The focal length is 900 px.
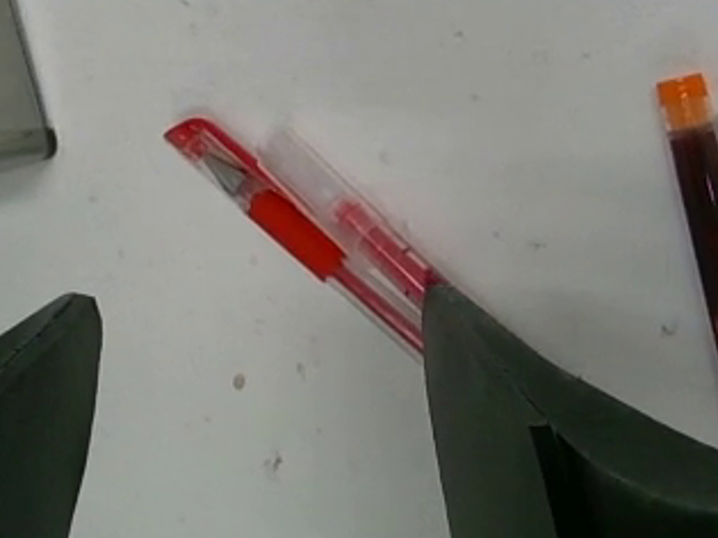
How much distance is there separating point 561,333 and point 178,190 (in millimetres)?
122

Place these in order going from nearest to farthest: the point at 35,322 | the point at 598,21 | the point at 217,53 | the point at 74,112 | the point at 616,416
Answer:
the point at 616,416 → the point at 35,322 → the point at 598,21 → the point at 217,53 → the point at 74,112

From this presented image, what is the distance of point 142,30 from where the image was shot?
26.4 centimetres

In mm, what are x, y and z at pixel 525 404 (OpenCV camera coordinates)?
(17, 14, 96)

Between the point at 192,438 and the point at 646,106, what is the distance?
176 mm

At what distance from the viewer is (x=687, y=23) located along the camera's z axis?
7.45 inches

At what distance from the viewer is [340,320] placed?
25.3cm

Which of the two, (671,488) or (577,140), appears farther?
(577,140)

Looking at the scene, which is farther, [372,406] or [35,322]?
[372,406]

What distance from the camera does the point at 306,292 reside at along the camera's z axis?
257 mm

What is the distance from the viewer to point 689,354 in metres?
0.21

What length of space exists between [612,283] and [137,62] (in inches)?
6.00

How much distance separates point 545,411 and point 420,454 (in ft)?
0.53

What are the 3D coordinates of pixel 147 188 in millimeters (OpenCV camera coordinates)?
(-67, -25, 279)

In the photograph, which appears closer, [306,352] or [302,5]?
[302,5]

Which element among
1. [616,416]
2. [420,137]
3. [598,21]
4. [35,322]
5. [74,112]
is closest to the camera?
[616,416]

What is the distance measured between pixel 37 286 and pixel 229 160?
10.8 cm

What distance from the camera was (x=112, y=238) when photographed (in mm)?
292

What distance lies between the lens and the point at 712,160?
0.19 m

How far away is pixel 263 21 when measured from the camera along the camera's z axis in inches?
9.51

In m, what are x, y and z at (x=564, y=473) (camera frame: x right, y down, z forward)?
(0.017, 0.017, 0.079)

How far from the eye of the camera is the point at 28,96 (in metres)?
0.29

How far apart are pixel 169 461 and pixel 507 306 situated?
0.14 meters
